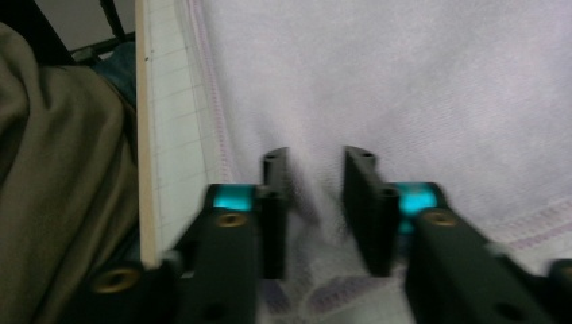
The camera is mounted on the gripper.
For pixel (147, 300) versus pixel (404, 239), the deeper object is pixel (404, 239).
For pixel (182, 116) versus pixel (374, 197), the deeper object is pixel (182, 116).
For pixel (165, 134) versus pixel (62, 267), the deeper object is pixel (62, 267).
From the lens, pixel (405, 128) is about 13.1 cm away.
Measured point to point, pixel (404, 239) and pixel (147, 300) are 6.2 cm apart.
A straight line from pixel (62, 267) to pixel (374, 197) would be 23.2 cm long.
